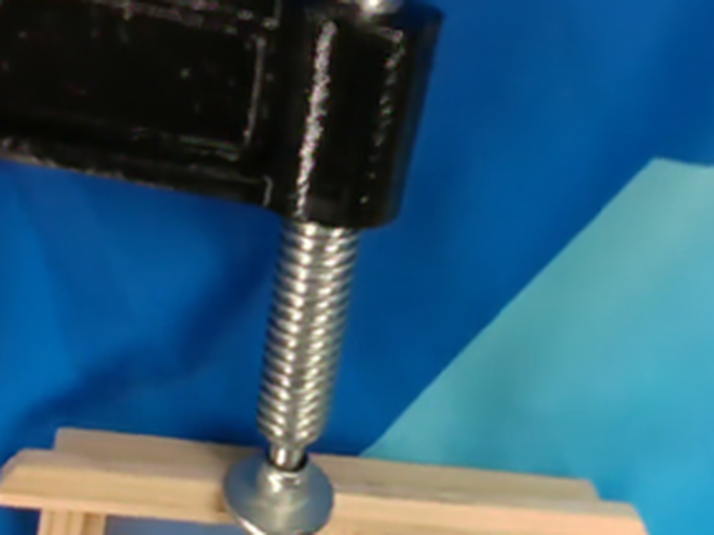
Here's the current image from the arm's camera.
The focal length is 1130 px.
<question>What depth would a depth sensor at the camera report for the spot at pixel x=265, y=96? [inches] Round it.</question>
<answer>8</answer>
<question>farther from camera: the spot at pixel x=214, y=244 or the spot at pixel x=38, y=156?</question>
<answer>spot at pixel x=214, y=244</answer>
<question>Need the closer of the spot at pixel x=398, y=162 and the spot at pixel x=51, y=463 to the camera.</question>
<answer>spot at pixel x=398, y=162</answer>
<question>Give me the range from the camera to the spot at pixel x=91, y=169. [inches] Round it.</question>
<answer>8</answer>
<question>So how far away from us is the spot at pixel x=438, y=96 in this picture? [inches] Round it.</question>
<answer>9</answer>
